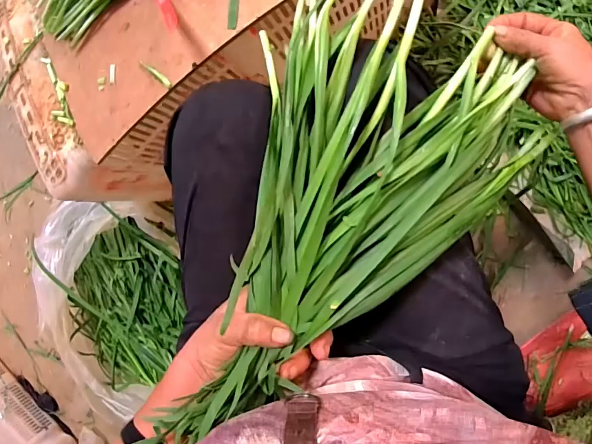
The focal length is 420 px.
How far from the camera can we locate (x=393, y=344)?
1.122 ft

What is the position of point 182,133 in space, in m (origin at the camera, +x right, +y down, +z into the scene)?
(-0.103, -0.078, 0.363)

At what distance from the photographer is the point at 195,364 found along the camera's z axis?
339 millimetres

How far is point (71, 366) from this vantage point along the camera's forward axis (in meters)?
0.81

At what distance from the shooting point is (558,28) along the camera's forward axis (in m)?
0.27

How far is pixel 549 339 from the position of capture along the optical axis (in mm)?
686

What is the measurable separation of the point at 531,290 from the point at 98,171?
74.7 cm

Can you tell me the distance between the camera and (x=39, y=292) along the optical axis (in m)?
0.75

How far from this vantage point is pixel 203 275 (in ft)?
1.23

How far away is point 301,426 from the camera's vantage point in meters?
0.23

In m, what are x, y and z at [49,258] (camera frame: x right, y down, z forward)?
(-0.513, 0.062, 0.754)

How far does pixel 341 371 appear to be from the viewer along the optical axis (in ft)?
1.06

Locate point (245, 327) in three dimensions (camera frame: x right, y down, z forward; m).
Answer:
(-0.040, 0.076, 0.306)
